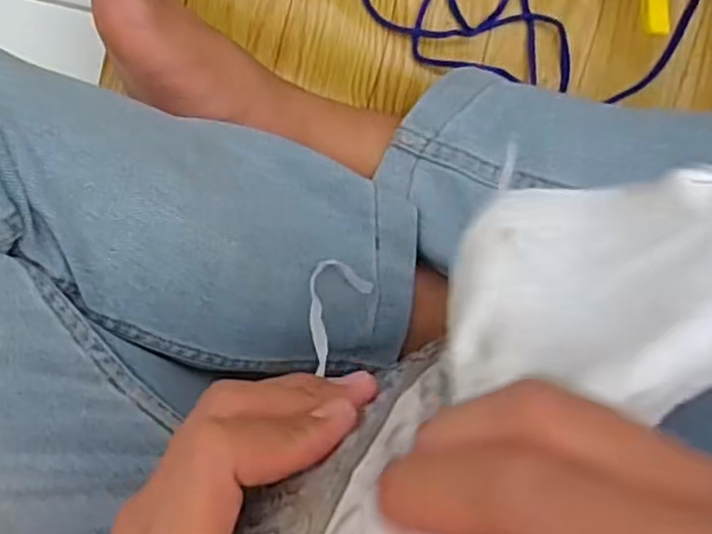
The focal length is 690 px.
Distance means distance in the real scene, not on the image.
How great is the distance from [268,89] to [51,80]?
125 mm

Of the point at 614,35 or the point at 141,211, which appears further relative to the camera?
the point at 614,35

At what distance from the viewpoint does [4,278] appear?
247 millimetres

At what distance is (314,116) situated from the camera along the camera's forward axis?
1.269 ft

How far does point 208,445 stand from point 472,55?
0.343 meters

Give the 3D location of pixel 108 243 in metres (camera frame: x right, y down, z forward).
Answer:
(-0.104, -0.010, 0.275)

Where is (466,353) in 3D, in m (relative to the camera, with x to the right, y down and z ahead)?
(0.033, 0.027, 0.231)

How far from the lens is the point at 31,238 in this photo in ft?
0.843

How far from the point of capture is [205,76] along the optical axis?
358mm

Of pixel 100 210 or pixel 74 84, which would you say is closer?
pixel 100 210

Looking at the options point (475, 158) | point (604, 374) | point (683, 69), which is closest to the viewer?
point (604, 374)

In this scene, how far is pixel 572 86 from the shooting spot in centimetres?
46.8

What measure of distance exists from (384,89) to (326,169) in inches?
4.13

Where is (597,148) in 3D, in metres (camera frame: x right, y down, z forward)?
(0.113, -0.058, 0.355)

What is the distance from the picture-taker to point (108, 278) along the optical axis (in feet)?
0.919

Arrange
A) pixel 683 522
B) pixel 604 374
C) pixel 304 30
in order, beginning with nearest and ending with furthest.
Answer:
pixel 683 522 < pixel 604 374 < pixel 304 30

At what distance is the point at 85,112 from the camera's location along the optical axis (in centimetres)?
28.5

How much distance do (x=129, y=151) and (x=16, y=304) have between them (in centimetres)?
8.1

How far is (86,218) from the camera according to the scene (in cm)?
26.7

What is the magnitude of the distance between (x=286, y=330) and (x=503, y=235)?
134 mm

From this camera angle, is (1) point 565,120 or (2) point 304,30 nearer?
(1) point 565,120

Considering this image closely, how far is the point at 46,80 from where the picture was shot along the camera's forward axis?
0.938 ft

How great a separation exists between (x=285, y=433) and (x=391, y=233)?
20.2 cm
